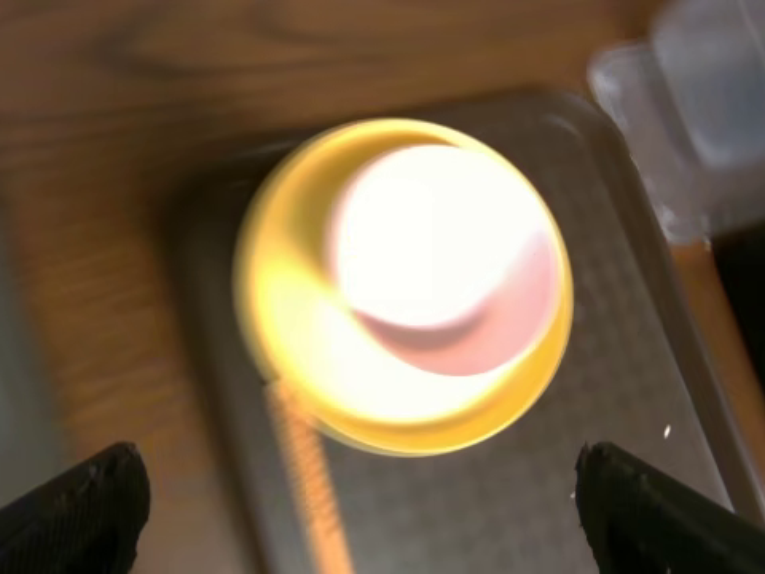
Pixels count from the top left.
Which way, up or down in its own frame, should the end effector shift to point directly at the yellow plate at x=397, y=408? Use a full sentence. In the gripper's frame, the vertical direction toward the yellow plate at x=397, y=408 is down.
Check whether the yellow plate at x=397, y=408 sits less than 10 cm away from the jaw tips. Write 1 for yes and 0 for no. 0
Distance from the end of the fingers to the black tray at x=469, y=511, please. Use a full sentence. The separation between the fingertips and the black tray at x=469, y=511 measures 22.2 cm.
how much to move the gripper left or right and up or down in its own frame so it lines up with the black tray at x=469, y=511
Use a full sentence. Aligning the claw with the black tray at x=469, y=511 in the gripper's own frame takes 6.1 cm right and 16.6 cm down.
